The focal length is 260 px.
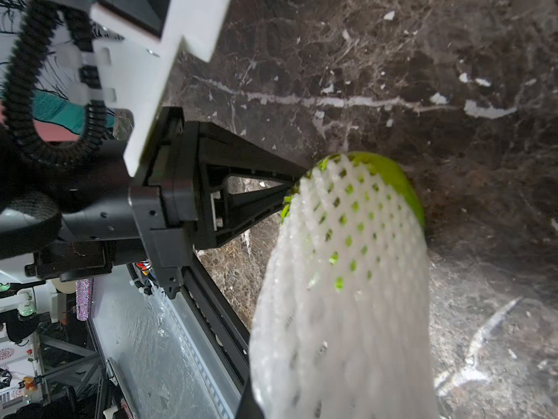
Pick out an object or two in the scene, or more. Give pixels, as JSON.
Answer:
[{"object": "off-white foam net", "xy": [341, 309]}]

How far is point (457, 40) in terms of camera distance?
15.0cm

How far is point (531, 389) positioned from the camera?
132 millimetres

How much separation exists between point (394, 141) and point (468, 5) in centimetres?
6.8

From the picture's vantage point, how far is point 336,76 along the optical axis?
0.197m

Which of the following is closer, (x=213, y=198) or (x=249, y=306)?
(x=213, y=198)

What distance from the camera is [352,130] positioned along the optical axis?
7.51 inches

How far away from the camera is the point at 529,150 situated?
0.433ft

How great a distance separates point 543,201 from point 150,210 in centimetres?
18.2

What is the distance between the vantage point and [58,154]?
0.127 m

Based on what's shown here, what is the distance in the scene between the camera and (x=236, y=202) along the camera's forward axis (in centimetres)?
19.0

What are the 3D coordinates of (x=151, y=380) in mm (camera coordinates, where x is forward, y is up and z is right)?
(453, -291, -232)

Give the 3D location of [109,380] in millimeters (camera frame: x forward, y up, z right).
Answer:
(633, -408, -435)

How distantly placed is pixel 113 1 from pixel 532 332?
0.741 feet

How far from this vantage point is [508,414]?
13.7 cm

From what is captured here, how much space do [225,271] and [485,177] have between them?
0.794ft

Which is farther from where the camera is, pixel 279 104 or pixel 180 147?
pixel 279 104

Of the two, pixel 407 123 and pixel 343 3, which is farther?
pixel 343 3
